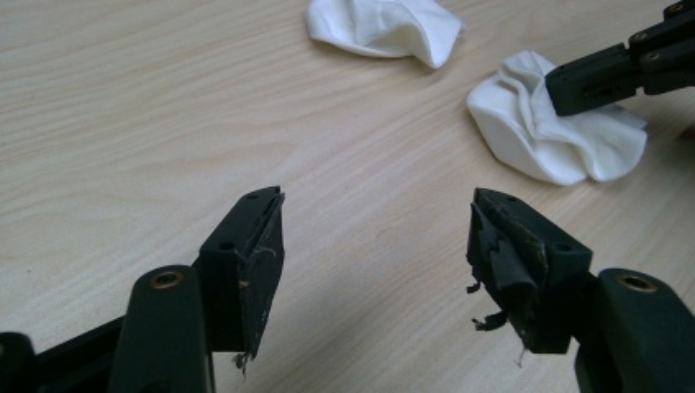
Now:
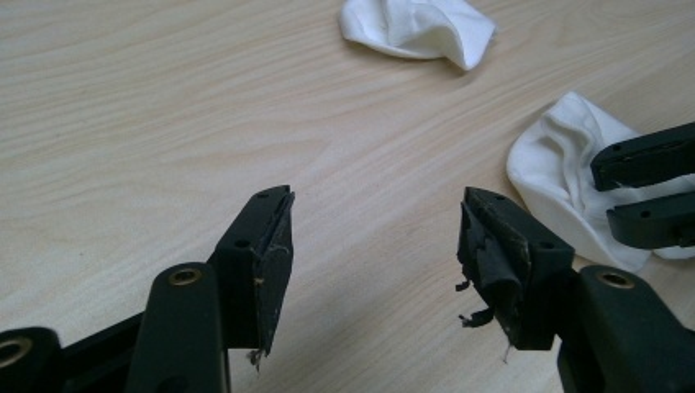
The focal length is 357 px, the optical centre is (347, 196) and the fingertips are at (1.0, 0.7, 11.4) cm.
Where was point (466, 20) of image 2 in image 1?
[432, 18]
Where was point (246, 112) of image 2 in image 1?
[209, 115]
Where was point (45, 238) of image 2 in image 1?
out of view
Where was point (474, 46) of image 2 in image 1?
[441, 44]
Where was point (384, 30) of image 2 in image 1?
[351, 29]
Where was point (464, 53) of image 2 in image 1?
[432, 51]
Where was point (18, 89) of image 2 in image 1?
out of view
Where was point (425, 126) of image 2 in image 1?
[394, 125]
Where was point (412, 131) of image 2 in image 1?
[381, 131]
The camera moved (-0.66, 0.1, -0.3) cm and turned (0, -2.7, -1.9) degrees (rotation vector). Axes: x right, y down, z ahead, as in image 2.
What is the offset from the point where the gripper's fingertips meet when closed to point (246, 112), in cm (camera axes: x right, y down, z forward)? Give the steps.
Match in image 1: (209, 115)
Lens distortion: small
Corrected for the turn = (209, 115) rotated by (0, 2.7, 1.9) degrees = (231, 112)
Parallax in x = 231 − 246 = -15 px
Pixels from centre = 231 − 347 = -116 px
Depth = (focal length × move right − pixels from centre × move ahead) ÷ parallax = (357 × (-0.66) − (-116) × (-0.3)) ÷ (-15) = (-235.62 − 34.8) ÷ (-15) = -270.42 ÷ (-15) = 18.0 cm
Right of the camera = (x − centre x) × depth ÷ focal length = (246 − 347) × 18.0 ÷ 357 = -5.1 cm
Down from the camera = (y − centre y) × depth ÷ focal length = (112 − 196) × 18.0 ÷ 357 = -4.2 cm
Offset = (right, down, depth) − fingertips = (-5.1, -4.2, 18.0) − (1.0, 0.7, 11.4) = (-6.1, -4.9, 6.6) cm
Is that point where the fingertips would close? no
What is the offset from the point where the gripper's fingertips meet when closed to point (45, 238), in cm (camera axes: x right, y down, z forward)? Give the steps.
Match in image 1: out of view, so can't triangulate
Estimated depth ≈ 12.8 cm
Right of the camera ≈ -11.0 cm
Down from the camera ≈ 1.5 cm
Offset = (right, down, depth) − fingertips = (-11.0, 1.5, 12.8) − (1.0, 0.7, 11.4) = (-12.0, 0.8, 1.4) cm
Is that point where the fingertips would close? no
